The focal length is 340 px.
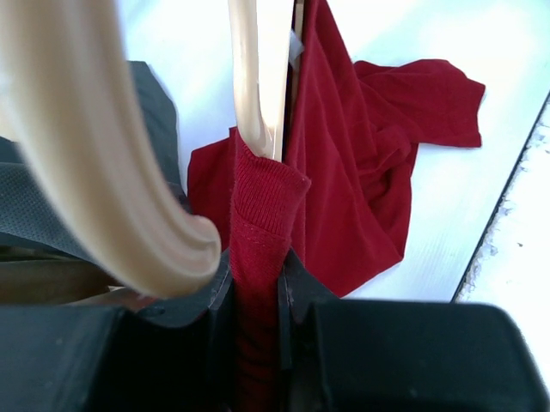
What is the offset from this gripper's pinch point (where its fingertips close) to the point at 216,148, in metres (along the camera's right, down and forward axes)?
(-0.065, -0.097, 0.276)

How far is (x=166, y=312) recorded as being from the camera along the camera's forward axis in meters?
0.07

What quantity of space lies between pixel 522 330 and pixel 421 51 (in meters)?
0.34

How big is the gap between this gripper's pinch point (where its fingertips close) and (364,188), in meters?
0.24

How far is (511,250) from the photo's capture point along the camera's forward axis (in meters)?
0.35

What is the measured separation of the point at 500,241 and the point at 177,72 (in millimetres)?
453

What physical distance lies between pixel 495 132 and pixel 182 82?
39.7 cm

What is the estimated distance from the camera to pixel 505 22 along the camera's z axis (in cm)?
40.4

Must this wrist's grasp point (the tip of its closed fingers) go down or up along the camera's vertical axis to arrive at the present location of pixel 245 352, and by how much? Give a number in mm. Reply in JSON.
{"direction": "down", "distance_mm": 26}

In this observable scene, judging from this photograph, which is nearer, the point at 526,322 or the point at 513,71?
the point at 526,322

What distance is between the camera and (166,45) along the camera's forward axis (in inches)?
18.83

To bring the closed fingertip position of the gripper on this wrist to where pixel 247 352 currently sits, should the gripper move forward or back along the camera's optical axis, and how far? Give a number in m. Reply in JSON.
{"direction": "back", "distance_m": 0.048}

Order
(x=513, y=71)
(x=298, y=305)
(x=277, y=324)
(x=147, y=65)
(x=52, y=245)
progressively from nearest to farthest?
(x=298, y=305) < (x=277, y=324) < (x=52, y=245) < (x=513, y=71) < (x=147, y=65)

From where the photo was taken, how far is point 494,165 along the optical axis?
374 mm

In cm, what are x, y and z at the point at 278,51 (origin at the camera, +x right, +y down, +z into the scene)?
(0.2, -5.2, 10.7)

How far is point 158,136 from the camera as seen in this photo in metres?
0.44

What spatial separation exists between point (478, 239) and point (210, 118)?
352 mm

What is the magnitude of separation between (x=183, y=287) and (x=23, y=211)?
9.9cm

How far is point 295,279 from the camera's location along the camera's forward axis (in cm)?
9.8

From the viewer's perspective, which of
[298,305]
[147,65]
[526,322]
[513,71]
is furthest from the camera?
[147,65]

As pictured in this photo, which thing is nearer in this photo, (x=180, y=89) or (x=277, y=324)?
(x=277, y=324)

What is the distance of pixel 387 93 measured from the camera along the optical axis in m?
0.39

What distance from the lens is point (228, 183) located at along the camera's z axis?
0.41 m

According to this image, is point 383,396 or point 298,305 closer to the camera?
point 383,396

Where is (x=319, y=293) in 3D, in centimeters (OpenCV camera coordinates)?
(1.2, 2.1, 8.8)

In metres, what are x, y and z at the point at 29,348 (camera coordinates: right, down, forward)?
(-0.023, 0.013, 0.032)

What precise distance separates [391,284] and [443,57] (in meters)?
0.28
